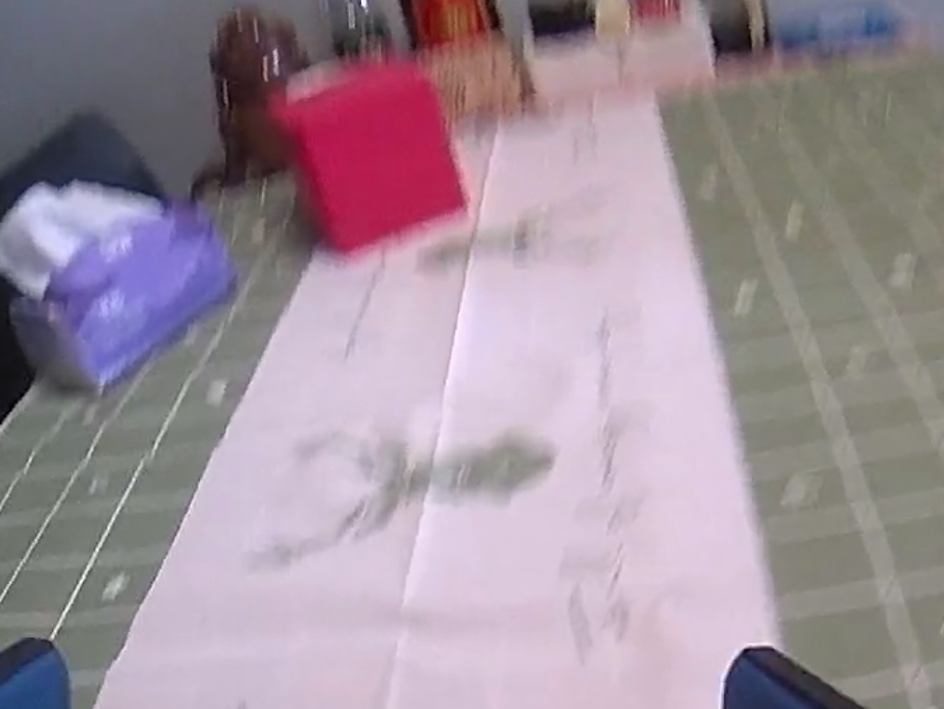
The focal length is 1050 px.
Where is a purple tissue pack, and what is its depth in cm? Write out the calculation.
Position in the image: (123, 299)
Edge pixels: (33, 364), (215, 230)
Span in the image = sqrt((215 - 33)^2 + (364 - 230)^2) = 226 px
Physical span ≈ 17.3 cm
Depth = focal length * physical span / span in the image = 1050 * 17.3 / 226 = 80.4 cm
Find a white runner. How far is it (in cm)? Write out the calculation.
Position in the image: (467, 570)
Edge pixels: (127, 636), (748, 500)
Span in the image = sqrt((748 - 127)^2 + (636 - 500)^2) = 636 px
Physical span ≈ 29.8 cm
Depth = focal length * physical span / span in the image = 1050 * 29.8 / 636 = 49.2 cm
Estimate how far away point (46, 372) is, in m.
0.779
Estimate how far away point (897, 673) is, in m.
0.341
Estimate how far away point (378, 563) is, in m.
0.488
